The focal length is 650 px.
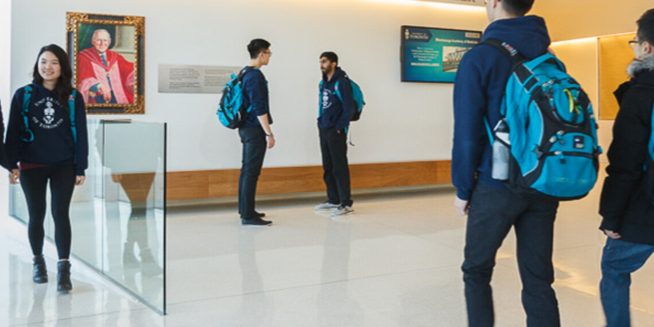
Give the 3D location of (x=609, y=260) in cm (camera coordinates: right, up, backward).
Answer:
(114, -39, -254)

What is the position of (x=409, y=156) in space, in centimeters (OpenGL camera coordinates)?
(112, 10, -868)

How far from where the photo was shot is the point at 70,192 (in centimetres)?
403

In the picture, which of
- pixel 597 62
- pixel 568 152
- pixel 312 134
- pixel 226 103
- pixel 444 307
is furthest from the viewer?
pixel 597 62

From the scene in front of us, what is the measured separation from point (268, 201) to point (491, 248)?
19.9 ft

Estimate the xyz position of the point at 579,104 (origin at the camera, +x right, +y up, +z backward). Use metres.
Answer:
(0.82, 0.19, -2.03)

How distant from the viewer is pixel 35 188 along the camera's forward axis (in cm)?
394

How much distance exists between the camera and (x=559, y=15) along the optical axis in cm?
1259

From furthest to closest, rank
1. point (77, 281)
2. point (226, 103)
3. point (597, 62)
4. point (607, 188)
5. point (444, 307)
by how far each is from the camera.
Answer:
point (597, 62) > point (226, 103) > point (77, 281) > point (444, 307) > point (607, 188)

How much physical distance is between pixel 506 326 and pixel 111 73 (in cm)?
535

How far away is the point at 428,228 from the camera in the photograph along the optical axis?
20.0ft

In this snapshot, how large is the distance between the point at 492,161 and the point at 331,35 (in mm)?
6210

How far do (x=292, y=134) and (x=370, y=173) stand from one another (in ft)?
3.75

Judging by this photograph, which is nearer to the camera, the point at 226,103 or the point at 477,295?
the point at 477,295

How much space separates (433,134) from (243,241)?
4116 millimetres

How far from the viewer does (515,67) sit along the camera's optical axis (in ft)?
6.83

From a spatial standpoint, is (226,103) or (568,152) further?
(226,103)

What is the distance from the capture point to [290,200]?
820 centimetres

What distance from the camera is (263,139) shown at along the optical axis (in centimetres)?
643

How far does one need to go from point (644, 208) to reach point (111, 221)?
10.2ft

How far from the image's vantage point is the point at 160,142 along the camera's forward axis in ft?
11.5

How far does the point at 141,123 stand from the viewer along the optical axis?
3838 millimetres

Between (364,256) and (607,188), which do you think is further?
(364,256)
